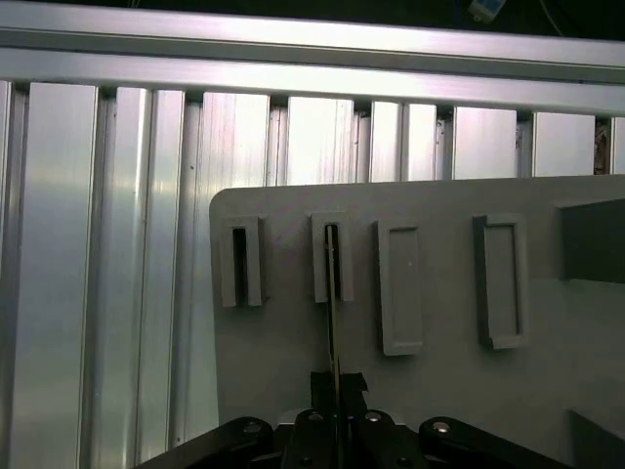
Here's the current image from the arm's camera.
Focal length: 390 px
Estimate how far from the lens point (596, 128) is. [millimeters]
190
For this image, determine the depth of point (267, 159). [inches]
7.2
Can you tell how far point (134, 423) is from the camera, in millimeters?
178
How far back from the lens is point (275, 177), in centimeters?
18.5
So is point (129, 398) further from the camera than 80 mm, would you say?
yes
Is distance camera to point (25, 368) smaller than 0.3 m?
yes
